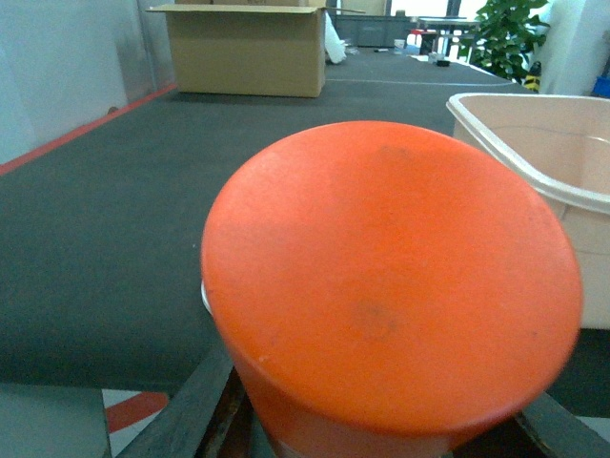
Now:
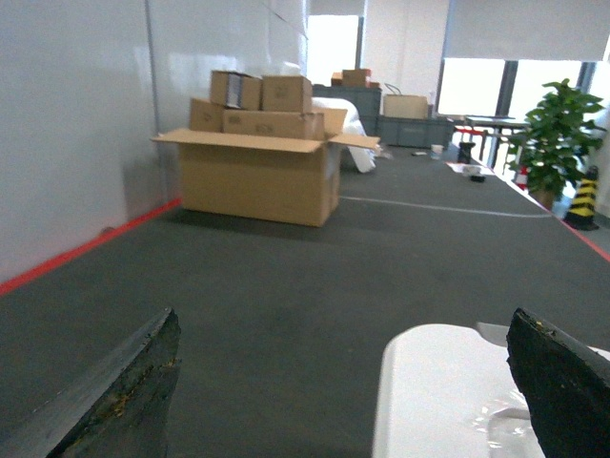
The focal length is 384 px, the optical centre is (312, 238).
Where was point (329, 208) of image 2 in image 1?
[321, 81]
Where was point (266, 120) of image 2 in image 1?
out of view
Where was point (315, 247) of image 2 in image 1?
[319, 109]
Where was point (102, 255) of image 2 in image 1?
[124, 123]
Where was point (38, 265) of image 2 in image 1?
[66, 133]
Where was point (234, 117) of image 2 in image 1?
out of view
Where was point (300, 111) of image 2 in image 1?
out of view
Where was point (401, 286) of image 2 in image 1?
hidden
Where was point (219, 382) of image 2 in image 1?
hidden
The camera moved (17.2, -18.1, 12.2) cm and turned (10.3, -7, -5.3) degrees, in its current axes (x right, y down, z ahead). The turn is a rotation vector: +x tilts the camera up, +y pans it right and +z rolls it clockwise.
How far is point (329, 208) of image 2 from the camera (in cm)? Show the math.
In image 1: (321, 81)
Lens distortion: small
Corrected for the turn = (321, 81) rotated by (-10.3, 7, 5.3) degrees = (377, 159)
Shift in y = 159 - 208 = -49 px
Pixels from centre = 159 - 238 = -79 px
Depth = (focal length * move down - pixels from centre * move ahead) / shift = (384 * (-18.1) - (-79) * 12.2) / (-49) = (-6950.4 - (-963.8)) / (-49) = -5986.6 / (-49) = 122.2 cm
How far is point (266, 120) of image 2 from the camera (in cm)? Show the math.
In image 1: out of view, so can't triangulate
Estimated depth ~ 109.2 cm
